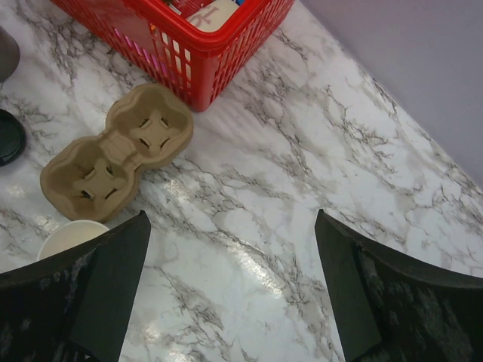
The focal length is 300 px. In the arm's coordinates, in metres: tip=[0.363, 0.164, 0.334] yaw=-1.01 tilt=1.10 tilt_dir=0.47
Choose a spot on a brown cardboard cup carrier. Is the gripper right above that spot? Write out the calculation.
Brown cardboard cup carrier: at (89, 181)
Where the gripper would land: (207, 241)
Error right in the image ≈ -0.170 m
Error up in the image ≈ 0.084 m
Image right, in the arm's axes = (cos(yaw), sin(yaw)) = (cos(-1.01), sin(-1.01)) = (0.532, -0.847)
Image up, in the arm's axes = (-sin(yaw), cos(yaw)) = (0.847, 0.532)
Move = error right * image right + error up * image up = -0.170 * (0.532, -0.847) + 0.084 * (0.847, 0.532) = (-0.019, 0.189) m
New position = tip + move = (0.363, 0.164) + (-0.019, 0.189) = (0.344, 0.353) m
Length of the move = sqrt((-0.019)^2 + 0.189^2) = 0.190 m
Lined up (within 0.02 m)? 0.190 >= 0.02, so no
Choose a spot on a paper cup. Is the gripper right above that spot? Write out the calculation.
Paper cup: at (79, 231)
Where the gripper would land: (207, 241)
Error right in the image ≈ -0.150 m
Error up in the image ≈ 0.008 m
Image right, in the arm's axes = (cos(yaw), sin(yaw)) = (cos(-1.01), sin(-1.01)) = (0.532, -0.847)
Image up, in the arm's axes = (-sin(yaw), cos(yaw)) = (0.847, 0.532)
Move = error right * image right + error up * image up = -0.150 * (0.532, -0.847) + 0.008 * (0.847, 0.532) = (-0.073, 0.131) m
New position = tip + move = (0.363, 0.164) + (-0.073, 0.131) = (0.290, 0.295) m
Length of the move = sqrt((-0.073)^2 + 0.131^2) = 0.150 m
Lined up (within 0.02 m)? 0.150 >= 0.02, so no
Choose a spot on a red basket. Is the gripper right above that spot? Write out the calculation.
Red basket: at (131, 23)
Where the gripper would land: (207, 241)
Error right in the image ≈ -0.095 m
Error up in the image ≈ 0.237 m
Image right, in the arm's axes = (cos(yaw), sin(yaw)) = (cos(-1.01), sin(-1.01)) = (0.532, -0.847)
Image up, in the arm's axes = (-sin(yaw), cos(yaw)) = (0.847, 0.532)
Move = error right * image right + error up * image up = -0.095 * (0.532, -0.847) + 0.237 * (0.847, 0.532) = (0.150, 0.207) m
New position = tip + move = (0.363, 0.164) + (0.150, 0.207) = (0.513, 0.371) m
Length of the move = sqrt(0.150^2 + 0.207^2) = 0.256 m
Lined up (within 0.02 m)? 0.256 >= 0.02, so no
